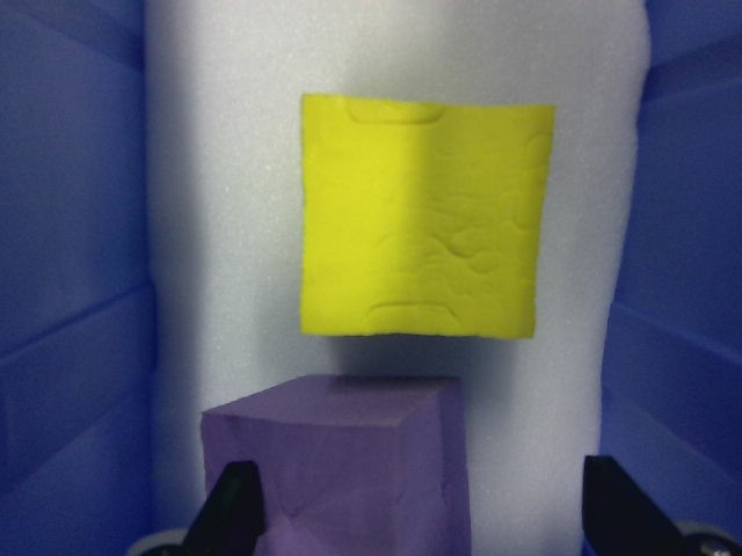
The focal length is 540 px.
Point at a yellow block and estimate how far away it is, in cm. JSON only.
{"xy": [423, 218], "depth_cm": 12.9}
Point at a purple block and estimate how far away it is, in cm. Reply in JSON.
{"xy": [336, 469], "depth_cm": 12.7}
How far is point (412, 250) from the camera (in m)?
0.13
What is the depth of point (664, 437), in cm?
16.5
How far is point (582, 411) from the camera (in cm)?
20.3
